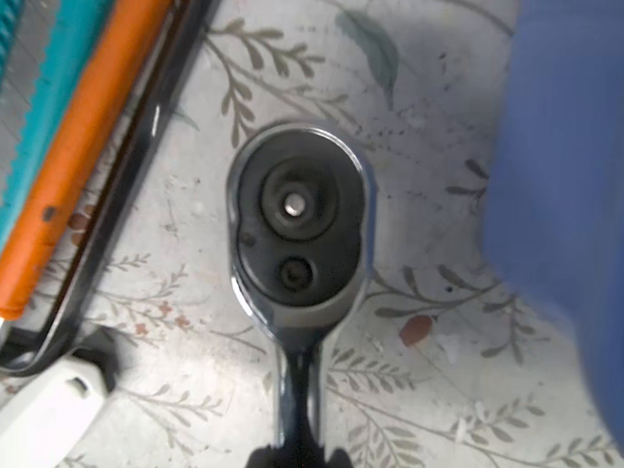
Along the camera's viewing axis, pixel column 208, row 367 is 13.7 cm out.
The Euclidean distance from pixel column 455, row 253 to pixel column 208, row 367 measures 8.2 cm.
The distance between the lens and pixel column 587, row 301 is 6.3 cm.
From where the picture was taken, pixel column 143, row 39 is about 11.1 cm away.
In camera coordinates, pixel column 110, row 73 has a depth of 11.0 cm.
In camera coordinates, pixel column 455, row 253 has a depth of 13.0 cm.
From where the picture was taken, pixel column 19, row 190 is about 11.8 cm away.
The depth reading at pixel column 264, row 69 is 12.2 cm.
